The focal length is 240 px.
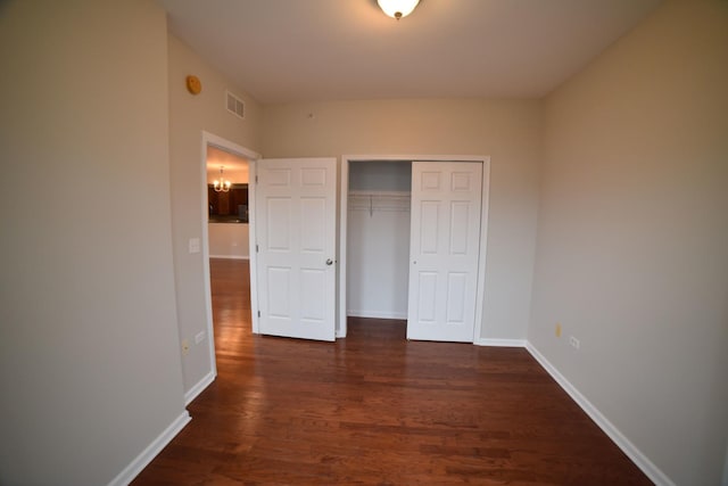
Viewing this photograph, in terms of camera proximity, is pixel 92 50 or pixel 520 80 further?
pixel 520 80

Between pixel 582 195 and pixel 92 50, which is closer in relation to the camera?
pixel 92 50

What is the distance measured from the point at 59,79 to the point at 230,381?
7.10 feet

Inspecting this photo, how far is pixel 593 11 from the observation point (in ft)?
4.76

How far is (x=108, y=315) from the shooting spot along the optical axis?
1.22 metres

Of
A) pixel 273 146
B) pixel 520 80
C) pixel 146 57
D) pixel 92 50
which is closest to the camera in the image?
pixel 92 50

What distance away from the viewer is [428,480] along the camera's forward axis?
1.31 meters

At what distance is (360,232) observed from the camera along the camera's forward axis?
11.1 feet

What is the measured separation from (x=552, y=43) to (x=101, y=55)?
2695mm

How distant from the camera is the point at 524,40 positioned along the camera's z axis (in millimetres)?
1698

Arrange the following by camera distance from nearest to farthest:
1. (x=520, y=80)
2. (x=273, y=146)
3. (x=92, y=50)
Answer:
(x=92, y=50) → (x=520, y=80) → (x=273, y=146)

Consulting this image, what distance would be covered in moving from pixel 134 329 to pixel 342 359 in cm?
168

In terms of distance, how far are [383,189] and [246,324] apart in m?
2.54

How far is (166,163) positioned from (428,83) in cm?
222

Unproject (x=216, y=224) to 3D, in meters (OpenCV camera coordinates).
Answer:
(-4.50, -0.56, 7.43)

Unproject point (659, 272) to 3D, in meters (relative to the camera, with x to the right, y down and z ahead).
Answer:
(1.67, 0.17, 1.38)

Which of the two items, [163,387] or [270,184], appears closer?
[163,387]

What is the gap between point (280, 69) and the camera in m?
2.10

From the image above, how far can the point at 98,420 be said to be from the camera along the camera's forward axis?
3.88 ft

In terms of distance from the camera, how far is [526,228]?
2.60 metres

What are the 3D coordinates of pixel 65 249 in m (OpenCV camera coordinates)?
(-1.28, 0.03, 1.04)

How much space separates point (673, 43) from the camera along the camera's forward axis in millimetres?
1334

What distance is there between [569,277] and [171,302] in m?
3.06
